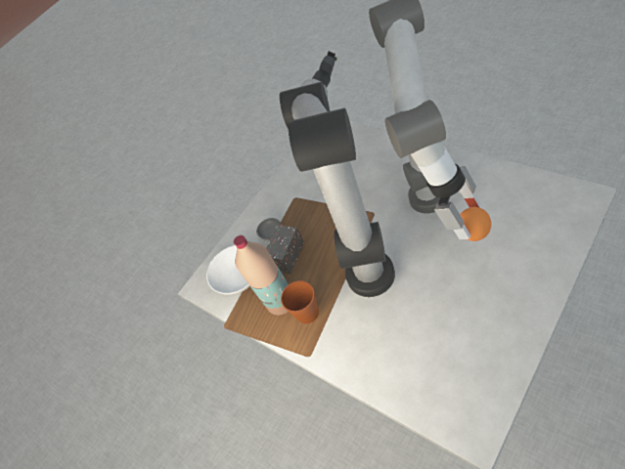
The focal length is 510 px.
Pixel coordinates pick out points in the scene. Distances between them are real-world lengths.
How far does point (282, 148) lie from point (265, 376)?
1337 mm

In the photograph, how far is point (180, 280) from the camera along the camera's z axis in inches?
100.58

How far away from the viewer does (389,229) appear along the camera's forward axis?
59.19 inches

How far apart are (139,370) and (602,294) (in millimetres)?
1960

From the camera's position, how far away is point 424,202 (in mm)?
1480

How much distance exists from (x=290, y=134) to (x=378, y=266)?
19.84 inches

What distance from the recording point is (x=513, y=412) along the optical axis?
1.131 metres

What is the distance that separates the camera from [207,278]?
4.984 ft

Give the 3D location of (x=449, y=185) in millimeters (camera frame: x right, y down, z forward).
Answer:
(282, -102, 1056)

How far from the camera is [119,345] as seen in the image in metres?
2.428

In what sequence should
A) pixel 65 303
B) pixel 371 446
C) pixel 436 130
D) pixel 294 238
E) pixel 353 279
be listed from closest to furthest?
pixel 436 130, pixel 353 279, pixel 294 238, pixel 371 446, pixel 65 303

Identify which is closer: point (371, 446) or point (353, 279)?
point (353, 279)

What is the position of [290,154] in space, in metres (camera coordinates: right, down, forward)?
(-0.076, -0.280, 1.799)

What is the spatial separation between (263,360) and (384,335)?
98.8cm

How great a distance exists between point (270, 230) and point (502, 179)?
2.342ft

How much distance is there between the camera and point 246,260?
124.0 centimetres

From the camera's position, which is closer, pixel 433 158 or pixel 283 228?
pixel 433 158

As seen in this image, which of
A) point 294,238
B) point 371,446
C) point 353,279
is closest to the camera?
point 353,279

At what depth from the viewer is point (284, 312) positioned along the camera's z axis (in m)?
1.428

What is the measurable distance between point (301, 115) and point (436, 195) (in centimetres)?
33.9

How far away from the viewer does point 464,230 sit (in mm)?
1121

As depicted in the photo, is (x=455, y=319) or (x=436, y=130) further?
(x=455, y=319)

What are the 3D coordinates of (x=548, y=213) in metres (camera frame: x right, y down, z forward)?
(0.640, -0.057, 1.391)
